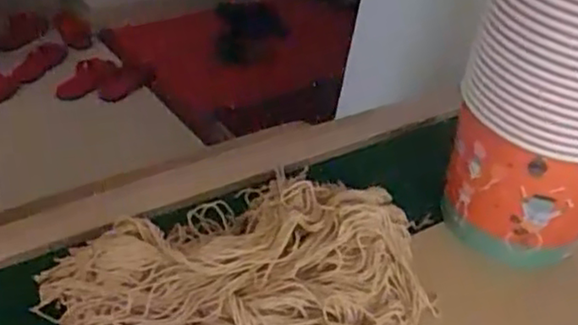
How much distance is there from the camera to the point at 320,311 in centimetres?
51.5

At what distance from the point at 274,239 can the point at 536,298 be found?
0.232 metres

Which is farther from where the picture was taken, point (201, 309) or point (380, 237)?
point (380, 237)

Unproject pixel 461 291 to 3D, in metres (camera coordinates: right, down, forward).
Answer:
(0.147, 0.111, 0.591)

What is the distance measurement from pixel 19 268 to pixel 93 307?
9.0cm

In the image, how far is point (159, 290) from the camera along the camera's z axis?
1.654ft

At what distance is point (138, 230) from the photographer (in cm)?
55.1

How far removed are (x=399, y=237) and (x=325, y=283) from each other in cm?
8.5

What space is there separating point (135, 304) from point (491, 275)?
31.4 cm

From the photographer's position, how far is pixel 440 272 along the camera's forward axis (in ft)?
1.993

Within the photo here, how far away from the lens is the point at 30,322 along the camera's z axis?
1.694ft

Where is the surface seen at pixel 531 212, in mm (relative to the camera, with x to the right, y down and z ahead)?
(205, 42, 593)

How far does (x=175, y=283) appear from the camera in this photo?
0.509 m

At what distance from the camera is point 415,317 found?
548 millimetres

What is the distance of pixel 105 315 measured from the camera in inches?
19.69

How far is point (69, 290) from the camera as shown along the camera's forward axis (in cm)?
51.8

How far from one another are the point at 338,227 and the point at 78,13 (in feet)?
1.789

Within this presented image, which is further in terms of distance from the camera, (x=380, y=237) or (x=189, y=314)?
(x=380, y=237)

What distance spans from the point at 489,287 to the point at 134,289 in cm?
30.5

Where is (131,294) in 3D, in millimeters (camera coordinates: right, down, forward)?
(-119, 100, 501)
